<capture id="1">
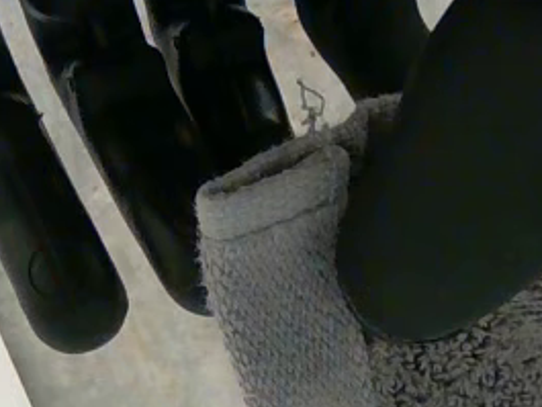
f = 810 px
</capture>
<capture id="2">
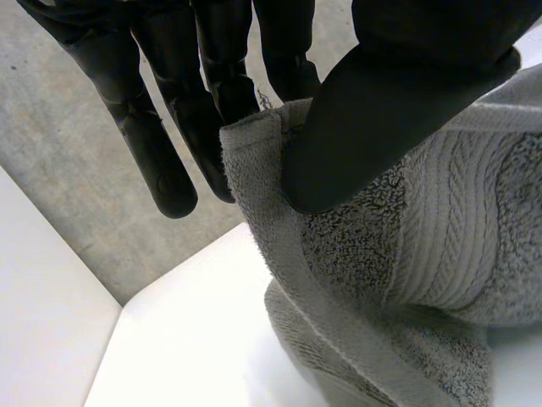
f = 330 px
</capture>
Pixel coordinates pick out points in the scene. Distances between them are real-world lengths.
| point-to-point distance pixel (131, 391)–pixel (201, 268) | 25.7cm. |
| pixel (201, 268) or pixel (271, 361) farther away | Pixel (201, 268). |
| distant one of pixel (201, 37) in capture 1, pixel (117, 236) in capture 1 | Pixel (117, 236) in capture 1. |
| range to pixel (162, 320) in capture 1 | 65.5cm. |
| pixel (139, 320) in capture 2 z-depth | 57.5cm. |
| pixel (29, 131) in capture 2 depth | 60.7cm. |
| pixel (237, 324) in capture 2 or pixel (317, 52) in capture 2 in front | Pixel (237, 324) in capture 2. |
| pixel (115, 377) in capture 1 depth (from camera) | 65.5cm. |
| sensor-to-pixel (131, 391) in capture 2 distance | 39.2cm. |
